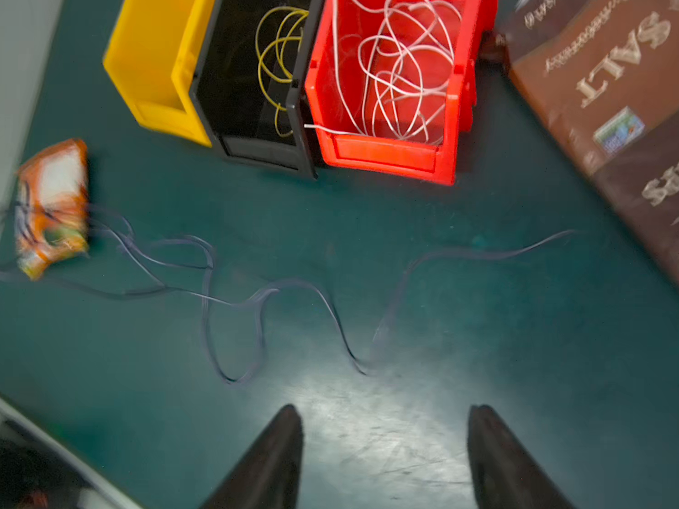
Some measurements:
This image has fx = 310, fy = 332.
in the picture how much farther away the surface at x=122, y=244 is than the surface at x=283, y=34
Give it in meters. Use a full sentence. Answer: The depth offset of the surface at x=122, y=244 relative to the surface at x=283, y=34 is 0.107 m.
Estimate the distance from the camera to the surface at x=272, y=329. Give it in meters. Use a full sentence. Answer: The range from the camera to the surface at x=272, y=329 is 0.330 m.
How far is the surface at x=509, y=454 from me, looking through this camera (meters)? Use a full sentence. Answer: The surface at x=509, y=454 is at a depth of 0.068 m.
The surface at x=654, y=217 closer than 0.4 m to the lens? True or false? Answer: True.
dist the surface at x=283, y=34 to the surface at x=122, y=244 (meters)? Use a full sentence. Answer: The actual distance between the surface at x=283, y=34 and the surface at x=122, y=244 is close to 0.330 m.
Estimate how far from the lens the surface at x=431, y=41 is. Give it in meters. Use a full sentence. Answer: Relative to the camera, the surface at x=431, y=41 sits at a depth of 0.276 m.
